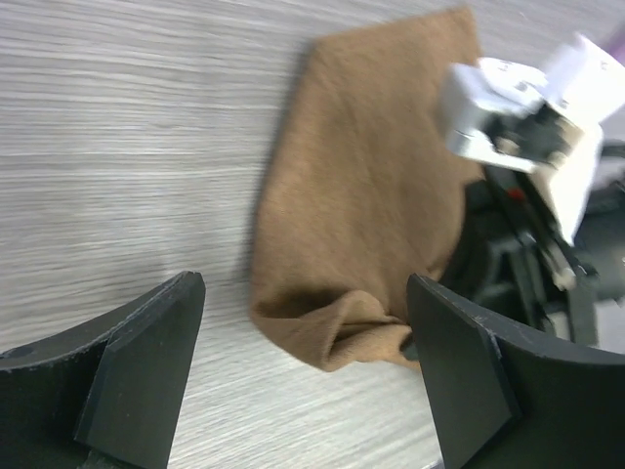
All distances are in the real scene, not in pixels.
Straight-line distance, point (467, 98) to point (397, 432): 9.1 inches.
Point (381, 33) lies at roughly 10.9 inches from the camera.
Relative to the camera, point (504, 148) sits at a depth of 5.5 inches.
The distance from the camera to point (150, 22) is 7.8 inches.
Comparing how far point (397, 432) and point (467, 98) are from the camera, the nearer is point (467, 98).
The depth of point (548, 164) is 5.6 inches.
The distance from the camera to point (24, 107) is 6.7 inches.
